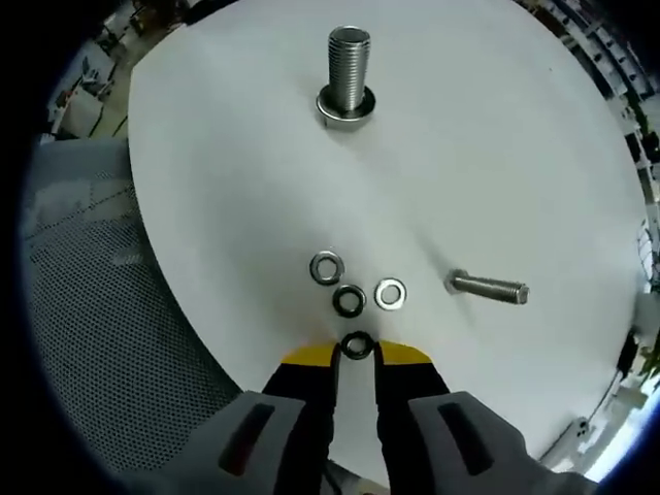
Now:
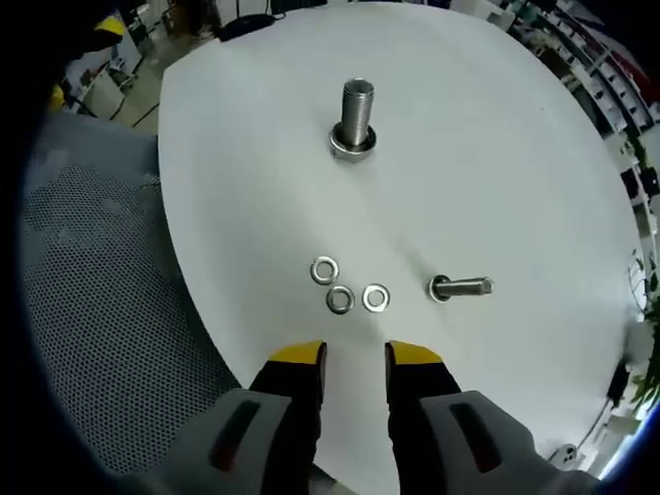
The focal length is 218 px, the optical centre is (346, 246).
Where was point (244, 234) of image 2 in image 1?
[230, 233]
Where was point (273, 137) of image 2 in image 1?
[252, 113]
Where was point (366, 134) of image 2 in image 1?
[363, 96]
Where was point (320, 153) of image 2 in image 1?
[309, 125]
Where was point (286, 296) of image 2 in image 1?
[285, 301]
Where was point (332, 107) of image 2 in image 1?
[317, 69]
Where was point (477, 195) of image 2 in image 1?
[498, 164]
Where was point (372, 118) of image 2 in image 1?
[368, 74]
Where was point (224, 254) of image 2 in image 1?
[211, 258]
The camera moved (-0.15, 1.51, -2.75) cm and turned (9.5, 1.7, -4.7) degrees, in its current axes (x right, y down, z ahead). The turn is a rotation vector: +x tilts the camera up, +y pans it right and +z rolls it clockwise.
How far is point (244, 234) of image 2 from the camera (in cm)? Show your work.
In image 1: (230, 233)
Lens distortion: too large to triangulate
Depth ≈ 15.0 cm
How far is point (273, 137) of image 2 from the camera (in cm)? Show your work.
In image 1: (252, 113)
Lens distortion: too large to triangulate
Depth ≈ 16.8 cm
